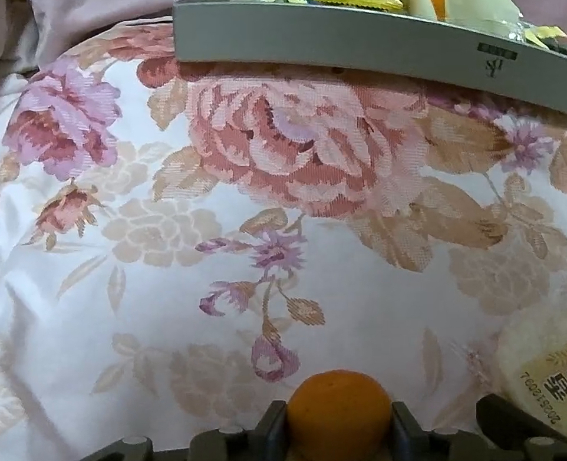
Can you tell how far the spot at pixel (x=298, y=191) is from the camera?

0.256 metres

Estimate the distance that separates the spot at pixel (x=119, y=407) and the spot at pixel (x=298, y=191).

0.155 metres

Find the real distance, not the image one, between the spot at pixel (x=486, y=9) and the spot at pixel (x=212, y=420).

0.248 metres

What distance separates the spot at pixel (x=317, y=205) from the spot at pixel (x=151, y=129)?

0.121 metres

Tell me the distance from the camera to the spot at pixel (x=212, y=420).

0.153 metres

